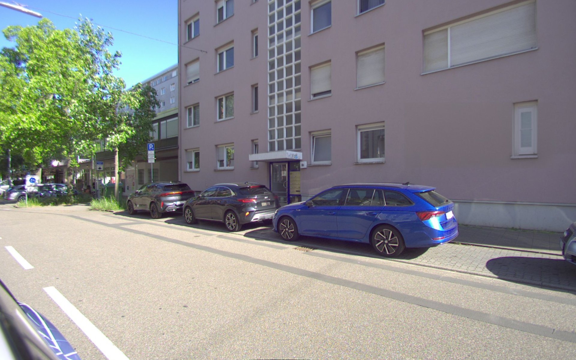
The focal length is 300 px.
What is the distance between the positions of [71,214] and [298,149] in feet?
41.8

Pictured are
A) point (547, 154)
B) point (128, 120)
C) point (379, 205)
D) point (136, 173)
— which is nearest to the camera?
point (379, 205)

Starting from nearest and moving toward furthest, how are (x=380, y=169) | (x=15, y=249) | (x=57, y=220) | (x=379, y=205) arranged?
(x=379, y=205), (x=15, y=249), (x=380, y=169), (x=57, y=220)

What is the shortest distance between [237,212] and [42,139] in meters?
20.7

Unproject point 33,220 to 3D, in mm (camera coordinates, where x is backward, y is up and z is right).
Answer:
(-13217, -1771, -11061)

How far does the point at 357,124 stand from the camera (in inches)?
448

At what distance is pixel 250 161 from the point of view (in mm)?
13757

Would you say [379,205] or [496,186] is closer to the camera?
[379,205]

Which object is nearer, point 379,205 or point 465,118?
point 379,205

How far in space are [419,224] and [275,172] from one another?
32.6ft

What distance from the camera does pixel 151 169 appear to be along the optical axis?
93.0 ft

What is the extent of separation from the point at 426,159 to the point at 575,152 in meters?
3.51

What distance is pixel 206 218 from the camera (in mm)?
10453

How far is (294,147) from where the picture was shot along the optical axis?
44.3 ft

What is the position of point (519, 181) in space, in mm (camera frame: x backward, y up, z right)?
(-8104, -68, 6384)

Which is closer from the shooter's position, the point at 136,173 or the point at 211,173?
the point at 211,173

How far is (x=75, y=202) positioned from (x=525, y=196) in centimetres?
2637

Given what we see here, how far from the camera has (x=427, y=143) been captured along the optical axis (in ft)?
32.6

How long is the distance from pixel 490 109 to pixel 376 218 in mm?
5539

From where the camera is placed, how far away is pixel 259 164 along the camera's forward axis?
48.8 ft

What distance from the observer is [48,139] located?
2302cm

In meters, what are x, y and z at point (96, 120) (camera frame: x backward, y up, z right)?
(-18.57, 3.52, -11.61)

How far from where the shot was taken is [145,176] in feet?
92.9
